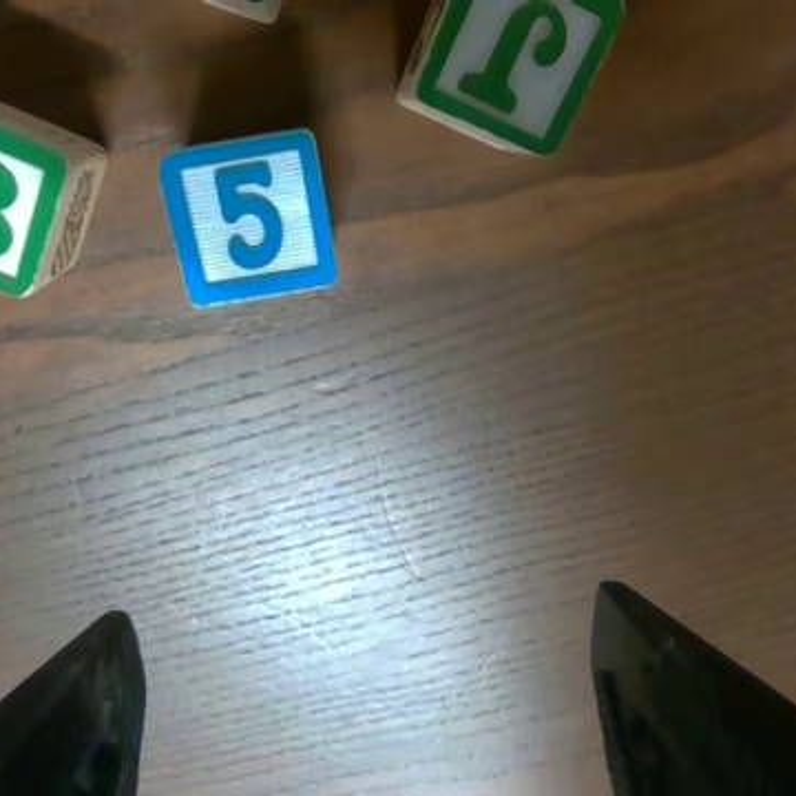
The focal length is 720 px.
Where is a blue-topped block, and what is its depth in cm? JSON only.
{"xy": [246, 191], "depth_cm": 13.5}
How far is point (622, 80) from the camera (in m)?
0.160
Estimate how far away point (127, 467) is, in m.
0.188
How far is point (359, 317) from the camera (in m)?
0.177
